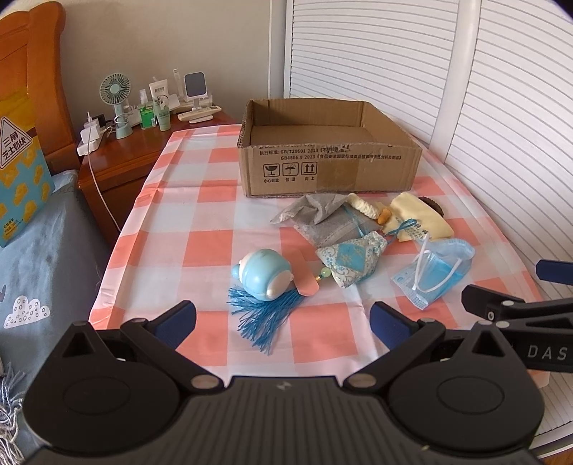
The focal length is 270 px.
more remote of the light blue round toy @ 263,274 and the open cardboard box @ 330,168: the open cardboard box
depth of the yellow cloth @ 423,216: 321 mm
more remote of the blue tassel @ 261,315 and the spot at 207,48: the spot at 207,48
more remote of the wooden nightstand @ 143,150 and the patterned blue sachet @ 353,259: the wooden nightstand
